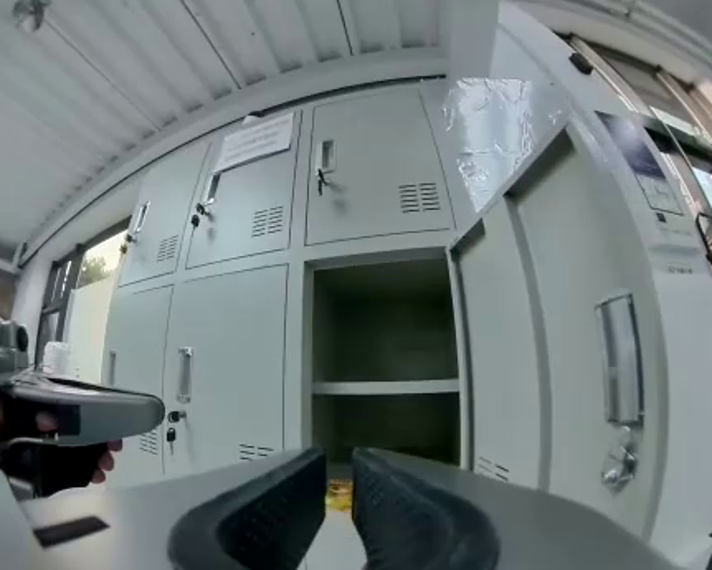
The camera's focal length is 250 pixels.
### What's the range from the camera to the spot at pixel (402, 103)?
21.0 inches

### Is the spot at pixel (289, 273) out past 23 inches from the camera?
no

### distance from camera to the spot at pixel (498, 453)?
9.1 inches

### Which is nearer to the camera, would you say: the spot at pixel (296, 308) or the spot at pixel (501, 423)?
the spot at pixel (501, 423)

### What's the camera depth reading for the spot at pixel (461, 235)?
13.8 inches

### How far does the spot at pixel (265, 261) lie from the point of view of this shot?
17.5 inches

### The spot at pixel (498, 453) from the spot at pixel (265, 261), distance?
18.2 inches

